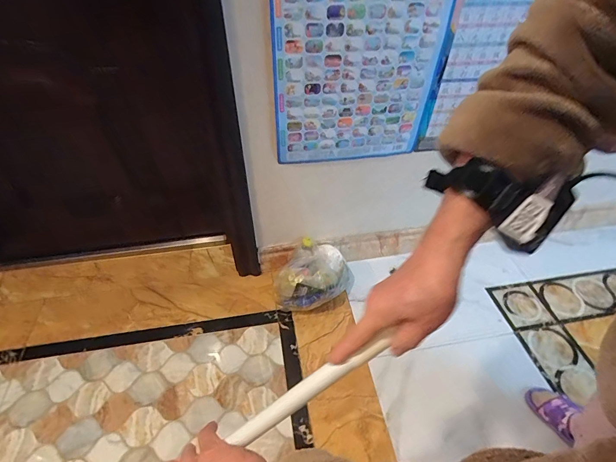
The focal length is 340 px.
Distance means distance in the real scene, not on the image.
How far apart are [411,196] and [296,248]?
0.452 m

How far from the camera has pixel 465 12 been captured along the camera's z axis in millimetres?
779

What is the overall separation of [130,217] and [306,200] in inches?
29.97

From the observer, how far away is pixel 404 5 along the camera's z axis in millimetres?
739

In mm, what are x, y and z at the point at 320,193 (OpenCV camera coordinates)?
(39, -119, 1078)

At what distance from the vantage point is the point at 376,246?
1.305m

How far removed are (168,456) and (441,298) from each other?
893mm

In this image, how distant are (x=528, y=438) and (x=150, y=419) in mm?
1014

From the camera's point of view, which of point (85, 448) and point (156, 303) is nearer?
point (85, 448)

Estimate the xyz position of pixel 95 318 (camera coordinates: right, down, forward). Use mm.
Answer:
(-719, 298, 1158)

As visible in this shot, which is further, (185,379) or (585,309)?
(585,309)

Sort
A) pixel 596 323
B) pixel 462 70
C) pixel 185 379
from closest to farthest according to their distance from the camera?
pixel 462 70, pixel 185 379, pixel 596 323

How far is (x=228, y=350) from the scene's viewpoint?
1.078m

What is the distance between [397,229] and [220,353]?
2.484ft

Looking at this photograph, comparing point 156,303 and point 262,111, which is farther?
point 156,303

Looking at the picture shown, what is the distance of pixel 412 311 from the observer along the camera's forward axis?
0.307 metres

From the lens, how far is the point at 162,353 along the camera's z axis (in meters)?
1.075

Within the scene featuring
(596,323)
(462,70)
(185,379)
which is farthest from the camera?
(596,323)

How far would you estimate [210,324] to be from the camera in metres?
1.139

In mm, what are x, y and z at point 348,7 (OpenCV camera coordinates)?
(86, -471, 722)

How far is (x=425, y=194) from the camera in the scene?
120.6 cm

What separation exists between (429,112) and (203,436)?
0.907 metres

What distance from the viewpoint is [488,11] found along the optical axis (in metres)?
0.788
